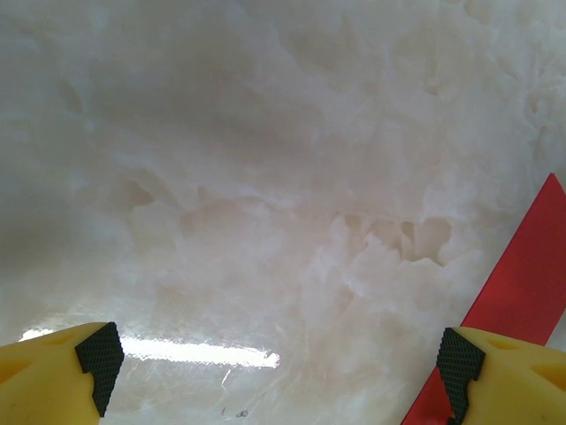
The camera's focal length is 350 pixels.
Query: gripper has to go right for the red paper sheet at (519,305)?
a. Yes
b. No
Result: a
Query: Along the tool's pointing axis, how far past the tip is the red paper sheet?
a. 2.4 inches
b. 4.8 inches
Result: b
